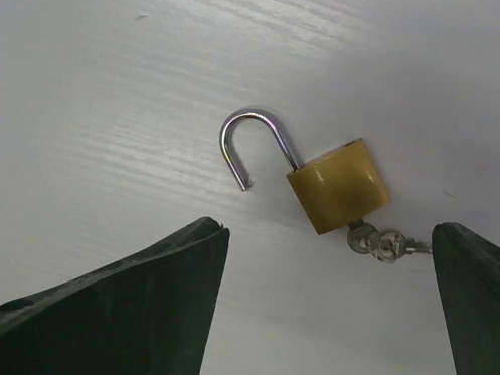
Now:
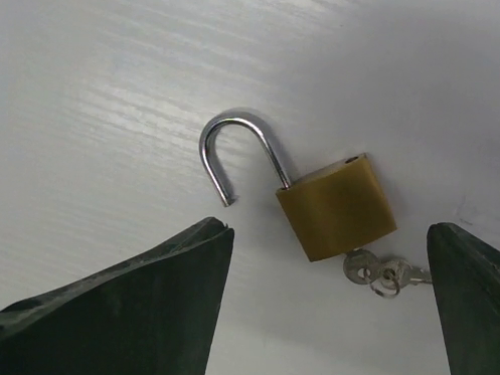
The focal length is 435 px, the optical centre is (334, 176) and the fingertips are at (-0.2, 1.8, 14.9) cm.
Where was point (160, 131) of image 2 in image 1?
[180, 131]
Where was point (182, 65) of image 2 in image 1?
[203, 71]
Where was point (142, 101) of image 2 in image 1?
[163, 102]
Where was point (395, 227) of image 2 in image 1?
[390, 201]
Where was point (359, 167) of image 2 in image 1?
[356, 149]
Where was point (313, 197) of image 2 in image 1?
[318, 177]
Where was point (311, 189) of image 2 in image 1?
[316, 170]
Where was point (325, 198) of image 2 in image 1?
[328, 178]
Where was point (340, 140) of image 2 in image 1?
[340, 130]
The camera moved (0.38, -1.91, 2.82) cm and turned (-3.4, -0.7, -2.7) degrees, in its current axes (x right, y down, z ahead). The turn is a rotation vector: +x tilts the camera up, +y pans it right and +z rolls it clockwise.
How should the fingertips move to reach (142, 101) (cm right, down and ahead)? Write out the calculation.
Same point in image 1: (163, 102)
Lens distortion: small
Without the rotation = (163, 102) rotated by (3.4, 0.7, 2.7) degrees = (171, 68)
Parallax in y = 68 - 101 = -33 px
Pixels from centre = 68 - 176 = -108 px
Depth = (focal length · move down - pixels from centre · move ahead) / parallax = (435 · (-1.91) - (-108) · 2.82) / (-33) = (-830.85 - (-304.56)) / (-33) = -526.29 / (-33) = 15.9 cm
Right of the camera = (x - centre x) · depth / focal length = (142 - 334) · 15.9 / 435 = -7.0 cm
Down from the camera = (y - centre y) · depth / focal length = (101 - 176) · 15.9 / 435 = -2.7 cm
Offset = (right, down, depth) - fingertips = (-7.0, -2.7, 15.9) - (-0.2, 1.8, 14.9) = (-6.8, -4.5, 1.0) cm
Is that point where the fingertips would close? no
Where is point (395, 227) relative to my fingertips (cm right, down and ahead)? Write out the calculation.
Same point in image 1: (390, 201)
Lens distortion: small
Without the rotation = (390, 201) rotated by (3.4, 0.7, 2.7) degrees = (395, 178)
Parallax in y = 178 - 227 = -49 px
Pixels from centre = 178 - 176 = 2 px
Depth = (focal length · move down - pixels from centre · move ahead) / parallax = (435 · (-1.91) - 2 · 2.82) / (-49) = (-830.85 - 5.64) / (-49) = -836.49 / (-49) = 17.1 cm
Right of the camera = (x - centre x) · depth / focal length = (395 - 334) · 17.1 / 435 = 2.4 cm
Down from the camera = (y - centre y) · depth / focal length = (227 - 176) · 17.1 / 435 = 2.0 cm
Offset = (right, down, depth) - fingertips = (2.4, 2.0, 17.1) - (-0.2, 1.8, 14.9) = (2.6, 0.2, 2.2) cm
Is that point where the fingertips would close? maybe
